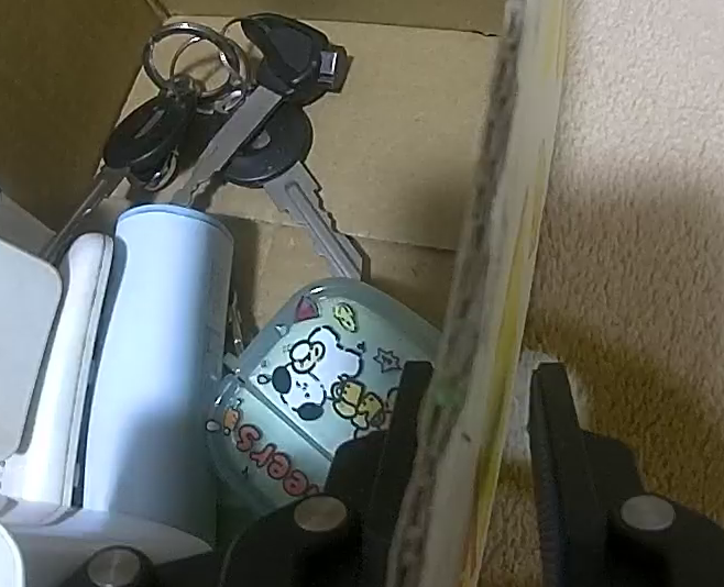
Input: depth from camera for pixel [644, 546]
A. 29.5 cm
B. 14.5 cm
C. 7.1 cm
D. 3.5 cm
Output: C.
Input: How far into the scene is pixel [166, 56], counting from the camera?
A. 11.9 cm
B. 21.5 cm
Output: B.
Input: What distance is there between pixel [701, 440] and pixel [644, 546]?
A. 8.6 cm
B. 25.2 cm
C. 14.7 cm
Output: A.
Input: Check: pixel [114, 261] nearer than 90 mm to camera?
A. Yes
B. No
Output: B.
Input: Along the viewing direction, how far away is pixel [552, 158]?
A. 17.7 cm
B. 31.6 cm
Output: A.
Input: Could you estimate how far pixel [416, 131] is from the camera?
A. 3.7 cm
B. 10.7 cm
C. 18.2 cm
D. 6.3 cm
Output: C.
